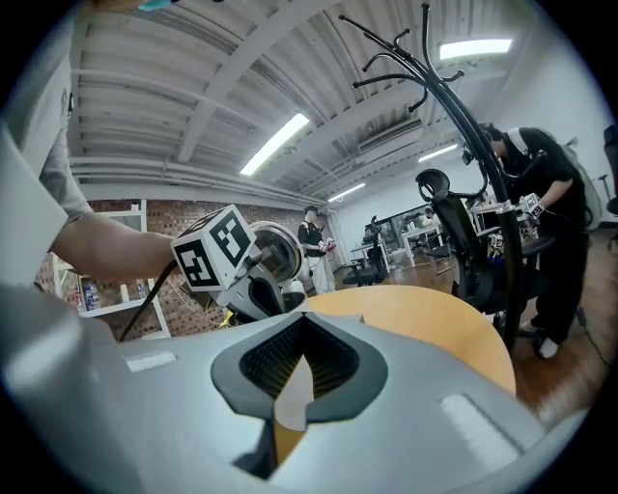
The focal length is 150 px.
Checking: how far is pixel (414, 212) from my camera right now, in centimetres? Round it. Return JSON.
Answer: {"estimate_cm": 373}
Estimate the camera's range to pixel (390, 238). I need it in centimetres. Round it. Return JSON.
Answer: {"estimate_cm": 435}
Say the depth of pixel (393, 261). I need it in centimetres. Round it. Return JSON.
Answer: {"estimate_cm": 378}
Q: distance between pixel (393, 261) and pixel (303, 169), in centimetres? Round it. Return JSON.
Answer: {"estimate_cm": 343}
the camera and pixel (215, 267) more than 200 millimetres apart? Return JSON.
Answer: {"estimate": false}
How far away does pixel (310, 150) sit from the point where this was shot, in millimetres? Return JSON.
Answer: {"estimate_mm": 2283}
